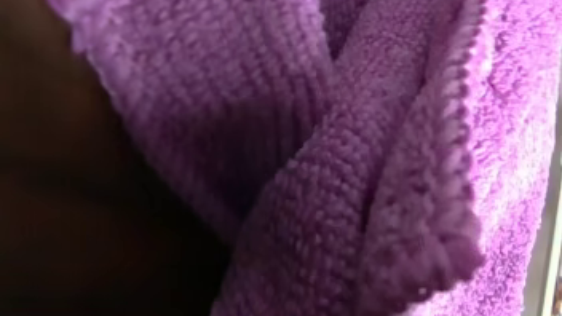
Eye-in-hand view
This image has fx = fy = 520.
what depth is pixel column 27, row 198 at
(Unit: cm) Around 5.5 cm.
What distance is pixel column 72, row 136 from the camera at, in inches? Around 2.3 in.
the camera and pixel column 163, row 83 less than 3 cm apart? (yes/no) No.
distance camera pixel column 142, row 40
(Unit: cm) Around 6.1 cm.
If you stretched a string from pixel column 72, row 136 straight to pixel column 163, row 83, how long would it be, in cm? Around 1.2 cm.
